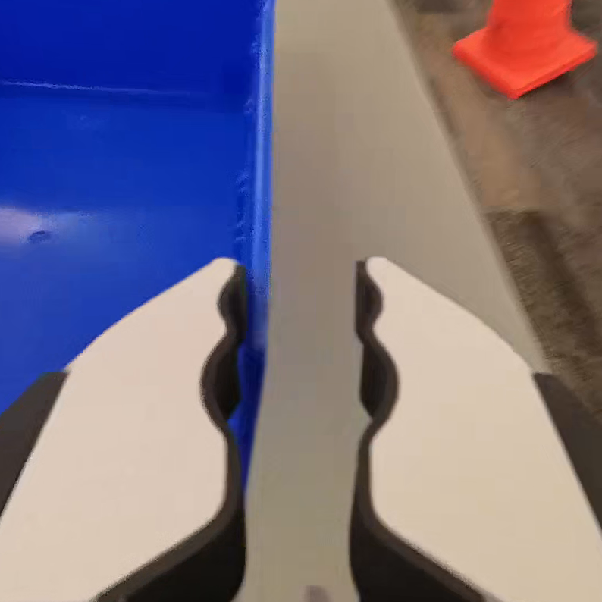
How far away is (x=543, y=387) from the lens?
0.091 meters

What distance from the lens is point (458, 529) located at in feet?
0.229

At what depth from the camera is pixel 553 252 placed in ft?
4.478

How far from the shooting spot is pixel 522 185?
151.5cm

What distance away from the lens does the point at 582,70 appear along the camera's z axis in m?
1.910

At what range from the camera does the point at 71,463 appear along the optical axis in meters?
0.078
